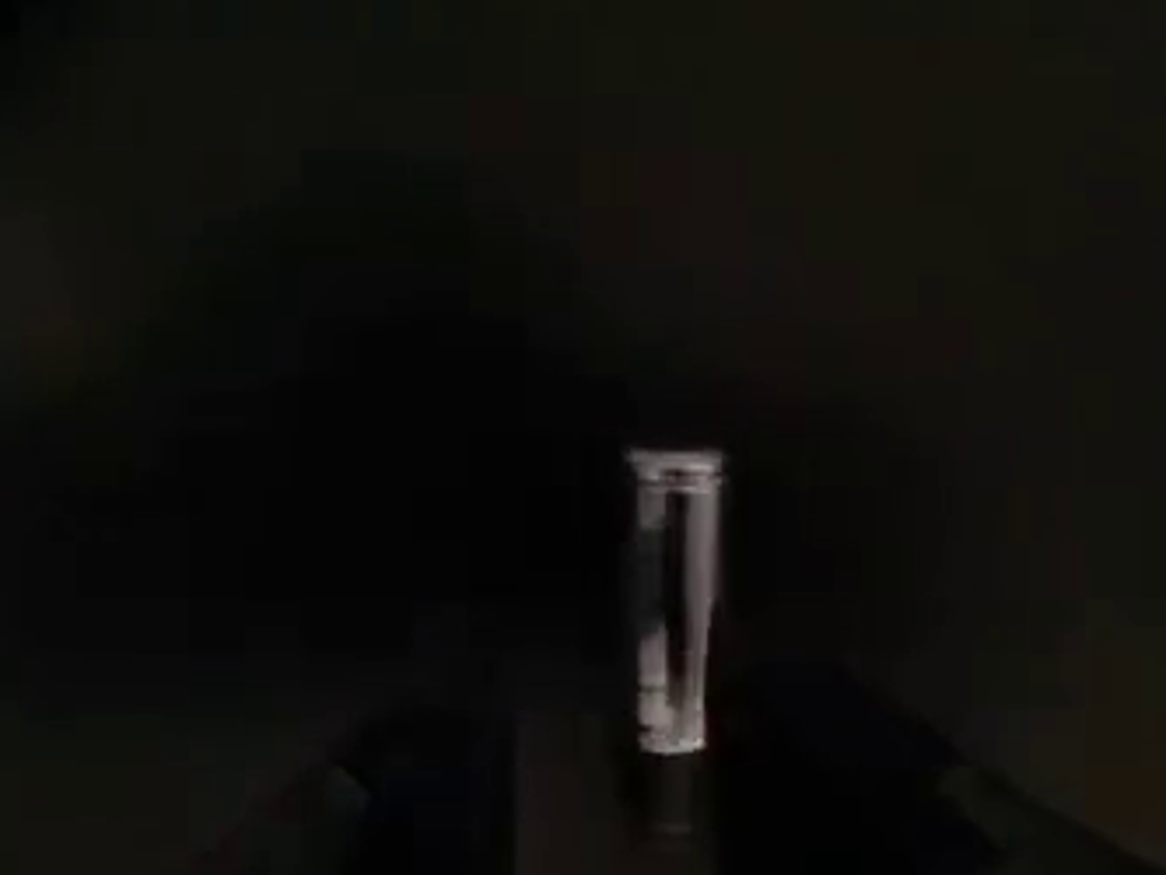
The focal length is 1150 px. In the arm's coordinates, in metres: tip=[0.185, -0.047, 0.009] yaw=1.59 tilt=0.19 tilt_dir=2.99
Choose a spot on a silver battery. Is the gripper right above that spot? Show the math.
Silver battery: pixel (670, 603)
Going straight down, the gripper lands at: (564, 573)
Error right in the picture ≈ 0.012 m
Error up in the picture ≈ -0.003 m
Picture right, in the arm's axes = (cos(yaw), sin(yaw)) = (cos(1.59), sin(1.59)) = (-0.019, 1.000)
Picture up, in the arm's axes = (-sin(yaw), cos(yaw)) = (-1.000, -0.019)
Move = error right × picture right + error up × picture up = 0.012 × (-0.019, 1.000) + (-0.003) × (-1.000, -0.019) = (0.003, 0.012) m
Target = tip + move = (0.185, -0.047) + (0.003, 0.012) = (0.188, -0.035) m
Distance to move = √(0.003² + 0.012²) = 0.012 m
Lined up (within 0.02 m)? 0.012 < 0.02, so yes
